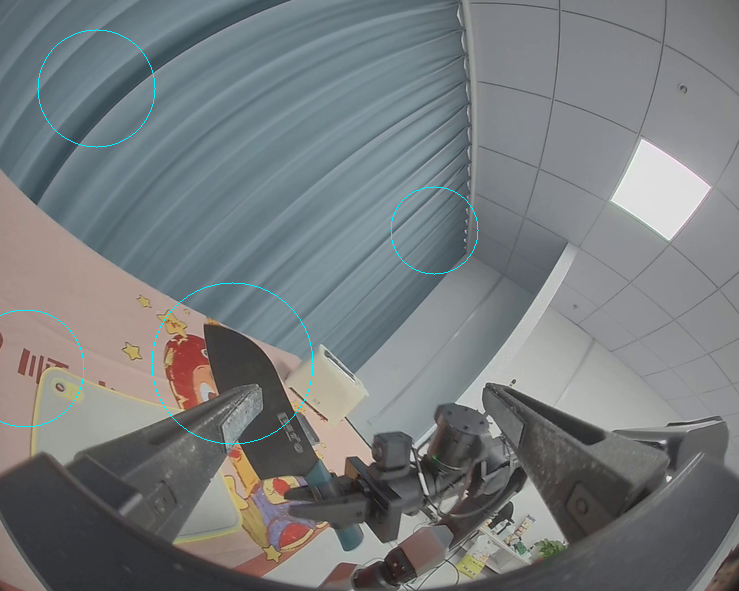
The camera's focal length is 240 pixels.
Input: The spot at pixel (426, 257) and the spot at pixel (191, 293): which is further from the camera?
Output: the spot at pixel (426, 257)
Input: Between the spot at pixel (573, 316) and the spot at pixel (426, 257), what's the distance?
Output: 2.10m
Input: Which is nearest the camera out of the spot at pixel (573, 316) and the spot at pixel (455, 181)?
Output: the spot at pixel (455, 181)
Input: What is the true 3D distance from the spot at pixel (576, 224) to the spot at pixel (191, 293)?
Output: 2.87m
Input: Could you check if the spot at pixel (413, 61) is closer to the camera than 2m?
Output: yes
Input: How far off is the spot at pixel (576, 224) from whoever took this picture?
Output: 1.64m
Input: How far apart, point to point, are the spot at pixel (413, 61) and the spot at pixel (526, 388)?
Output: 3.30m
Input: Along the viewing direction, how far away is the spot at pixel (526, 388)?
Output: 2.45m
